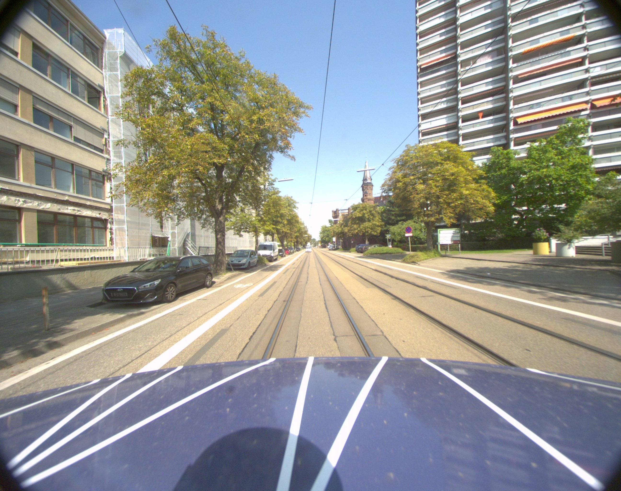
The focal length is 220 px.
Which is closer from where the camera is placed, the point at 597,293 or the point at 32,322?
the point at 32,322

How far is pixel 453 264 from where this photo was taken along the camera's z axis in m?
15.2

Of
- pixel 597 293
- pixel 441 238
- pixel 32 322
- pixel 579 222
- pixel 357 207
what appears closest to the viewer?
pixel 32 322

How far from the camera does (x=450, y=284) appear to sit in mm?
8571

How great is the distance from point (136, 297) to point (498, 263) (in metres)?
19.3

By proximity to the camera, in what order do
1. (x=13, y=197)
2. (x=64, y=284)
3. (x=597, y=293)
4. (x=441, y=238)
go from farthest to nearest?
(x=441, y=238), (x=13, y=197), (x=64, y=284), (x=597, y=293)

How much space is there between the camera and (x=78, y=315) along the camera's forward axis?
5.99 metres

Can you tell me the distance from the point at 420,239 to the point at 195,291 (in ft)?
114

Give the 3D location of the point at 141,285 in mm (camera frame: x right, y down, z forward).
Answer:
(-5050, 1116, 6471)

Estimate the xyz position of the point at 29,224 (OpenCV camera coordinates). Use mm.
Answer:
(-18724, -1577, 14457)

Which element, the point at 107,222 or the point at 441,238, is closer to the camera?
the point at 107,222

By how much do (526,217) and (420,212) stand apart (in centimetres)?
1573

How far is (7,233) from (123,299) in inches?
1094

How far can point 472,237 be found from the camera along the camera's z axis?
29366 millimetres

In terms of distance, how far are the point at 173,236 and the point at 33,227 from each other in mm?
15018

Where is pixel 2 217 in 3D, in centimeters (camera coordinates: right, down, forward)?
(-2240, -221, 1579)

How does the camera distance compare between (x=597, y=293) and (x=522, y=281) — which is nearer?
(x=597, y=293)

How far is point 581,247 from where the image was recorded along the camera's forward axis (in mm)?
18196

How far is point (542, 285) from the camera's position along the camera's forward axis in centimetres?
780

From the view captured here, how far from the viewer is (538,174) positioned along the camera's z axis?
19.6 meters

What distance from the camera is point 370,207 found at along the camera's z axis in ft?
147

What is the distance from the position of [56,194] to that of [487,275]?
92.3 feet

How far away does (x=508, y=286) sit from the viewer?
8093mm
